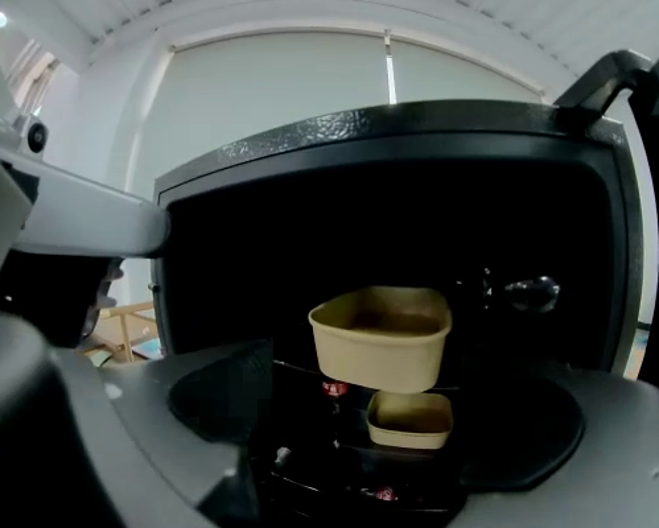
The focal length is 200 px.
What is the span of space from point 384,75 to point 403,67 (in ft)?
0.604

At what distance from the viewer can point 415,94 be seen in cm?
97.0

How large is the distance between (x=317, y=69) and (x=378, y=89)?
421 millimetres

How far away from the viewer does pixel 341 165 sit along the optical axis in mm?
93

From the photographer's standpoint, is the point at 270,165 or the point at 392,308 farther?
the point at 392,308

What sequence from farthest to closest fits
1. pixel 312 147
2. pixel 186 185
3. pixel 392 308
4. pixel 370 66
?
pixel 370 66
pixel 392 308
pixel 186 185
pixel 312 147

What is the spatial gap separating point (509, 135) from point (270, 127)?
1261 mm

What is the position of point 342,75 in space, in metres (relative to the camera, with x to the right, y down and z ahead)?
(0.042, -1.196, 0.961)

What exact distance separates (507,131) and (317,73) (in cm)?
147.0

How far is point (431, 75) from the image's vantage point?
37.36 inches

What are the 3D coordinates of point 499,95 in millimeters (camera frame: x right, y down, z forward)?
(1341, -1368, 923)

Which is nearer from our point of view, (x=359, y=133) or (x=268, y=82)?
(x=359, y=133)

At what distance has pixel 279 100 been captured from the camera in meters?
0.980

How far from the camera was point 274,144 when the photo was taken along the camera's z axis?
10.6cm

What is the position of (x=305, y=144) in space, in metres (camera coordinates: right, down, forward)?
(-0.014, -0.064, 0.098)

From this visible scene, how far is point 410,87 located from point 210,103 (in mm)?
1319

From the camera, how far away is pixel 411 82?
960mm

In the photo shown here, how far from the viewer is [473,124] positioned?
64 millimetres

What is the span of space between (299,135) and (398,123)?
0.178ft

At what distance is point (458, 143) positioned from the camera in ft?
0.228

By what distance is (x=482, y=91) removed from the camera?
37.36 inches

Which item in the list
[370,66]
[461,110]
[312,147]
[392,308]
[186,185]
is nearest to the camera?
[461,110]

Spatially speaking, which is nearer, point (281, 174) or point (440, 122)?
point (440, 122)
